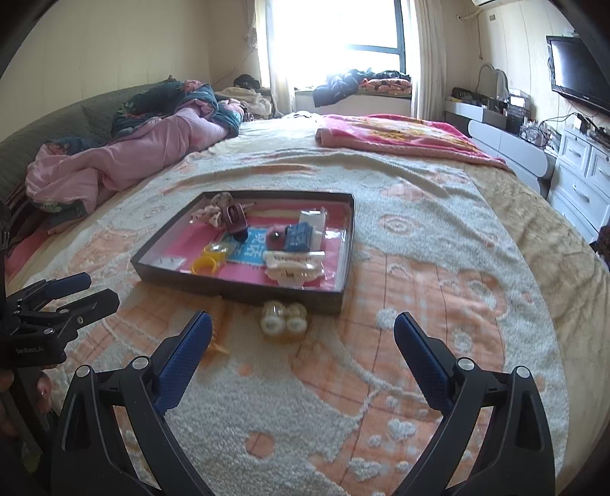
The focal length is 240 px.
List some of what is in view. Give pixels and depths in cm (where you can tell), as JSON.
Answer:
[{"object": "bed", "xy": [483, 311], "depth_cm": 21.0}, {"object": "clear hair clip", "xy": [284, 321]}]

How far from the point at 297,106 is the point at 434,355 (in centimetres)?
293.0

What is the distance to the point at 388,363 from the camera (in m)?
0.186

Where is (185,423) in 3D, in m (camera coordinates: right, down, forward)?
(-0.100, 0.148, 0.141)

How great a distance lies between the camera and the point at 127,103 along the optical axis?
84.4cm

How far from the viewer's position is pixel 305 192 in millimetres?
406

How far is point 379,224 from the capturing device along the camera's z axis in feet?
1.222

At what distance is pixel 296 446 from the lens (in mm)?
133

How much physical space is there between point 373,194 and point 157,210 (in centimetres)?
51.8

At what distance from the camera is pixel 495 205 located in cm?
39.7

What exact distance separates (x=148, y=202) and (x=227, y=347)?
561 mm

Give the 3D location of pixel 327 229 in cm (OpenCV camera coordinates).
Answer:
(4.0, -3.4, 36.9)

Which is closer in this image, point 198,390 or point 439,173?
point 198,390

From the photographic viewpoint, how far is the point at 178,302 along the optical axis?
263 millimetres

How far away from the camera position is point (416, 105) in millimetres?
2053

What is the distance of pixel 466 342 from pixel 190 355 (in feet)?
0.808

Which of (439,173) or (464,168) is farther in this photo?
(464,168)

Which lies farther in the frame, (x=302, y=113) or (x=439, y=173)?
(x=302, y=113)
